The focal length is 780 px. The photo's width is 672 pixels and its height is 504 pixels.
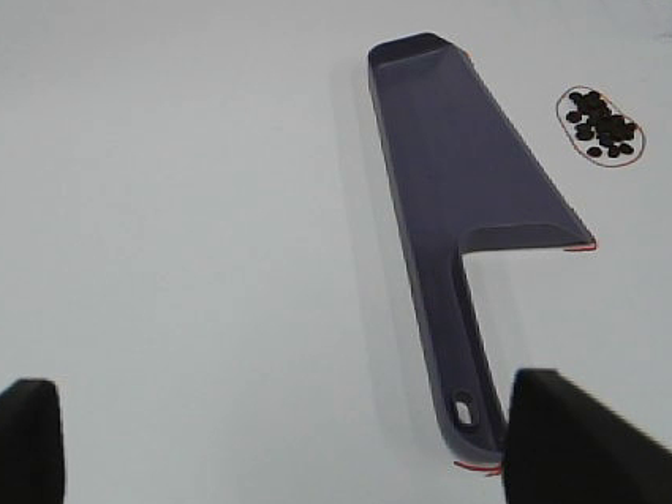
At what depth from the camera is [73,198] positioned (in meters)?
0.489

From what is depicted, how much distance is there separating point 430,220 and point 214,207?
0.443 ft

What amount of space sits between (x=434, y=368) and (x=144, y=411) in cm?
15.0

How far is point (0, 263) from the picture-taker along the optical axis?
0.455m

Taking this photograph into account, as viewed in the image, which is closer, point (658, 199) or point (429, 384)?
point (429, 384)

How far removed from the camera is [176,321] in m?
0.433

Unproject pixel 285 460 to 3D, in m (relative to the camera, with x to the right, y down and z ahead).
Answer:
(-0.025, 0.102, 0.384)

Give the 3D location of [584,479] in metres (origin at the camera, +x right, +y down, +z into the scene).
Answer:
(0.030, 0.028, 0.099)

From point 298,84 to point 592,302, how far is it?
0.254 metres

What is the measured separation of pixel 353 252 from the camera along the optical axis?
1.534 feet

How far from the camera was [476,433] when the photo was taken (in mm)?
391

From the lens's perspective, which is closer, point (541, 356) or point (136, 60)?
point (541, 356)

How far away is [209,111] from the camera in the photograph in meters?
0.544

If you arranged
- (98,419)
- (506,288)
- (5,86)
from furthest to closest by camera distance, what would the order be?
(5,86)
(506,288)
(98,419)

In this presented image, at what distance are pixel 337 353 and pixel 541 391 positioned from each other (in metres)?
0.316

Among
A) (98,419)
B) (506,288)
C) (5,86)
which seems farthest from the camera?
(5,86)

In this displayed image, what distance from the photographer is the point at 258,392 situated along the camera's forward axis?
407 millimetres

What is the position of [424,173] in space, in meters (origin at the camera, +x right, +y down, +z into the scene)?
(0.057, -0.051, 0.508)

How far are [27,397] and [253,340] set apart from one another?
0.323m

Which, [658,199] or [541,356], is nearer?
[541,356]

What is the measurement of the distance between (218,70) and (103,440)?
29.7cm

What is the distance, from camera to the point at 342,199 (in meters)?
0.494

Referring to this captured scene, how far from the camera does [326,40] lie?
597 mm
